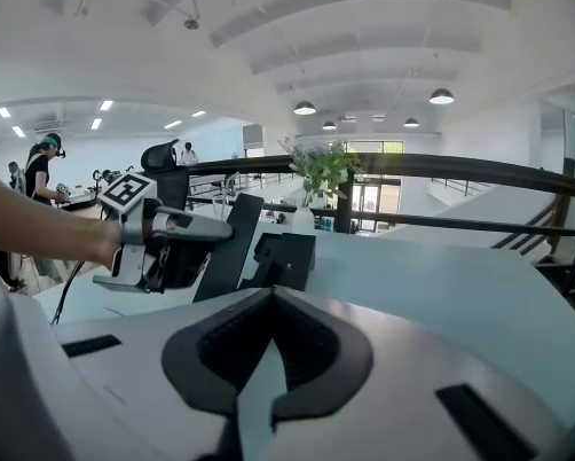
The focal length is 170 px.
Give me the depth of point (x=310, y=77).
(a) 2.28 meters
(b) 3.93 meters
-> b
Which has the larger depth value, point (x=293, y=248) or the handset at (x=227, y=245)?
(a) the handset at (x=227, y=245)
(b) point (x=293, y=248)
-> b
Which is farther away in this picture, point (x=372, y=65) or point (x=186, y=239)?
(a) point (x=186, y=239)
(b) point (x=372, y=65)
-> b
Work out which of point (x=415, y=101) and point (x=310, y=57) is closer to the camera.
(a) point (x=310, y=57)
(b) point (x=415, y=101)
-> a
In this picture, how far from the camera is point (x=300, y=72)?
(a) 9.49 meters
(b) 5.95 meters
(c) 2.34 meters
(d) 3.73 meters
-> d
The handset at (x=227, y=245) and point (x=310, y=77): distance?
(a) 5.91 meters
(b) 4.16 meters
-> a
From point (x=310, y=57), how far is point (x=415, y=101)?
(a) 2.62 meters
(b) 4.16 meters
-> b
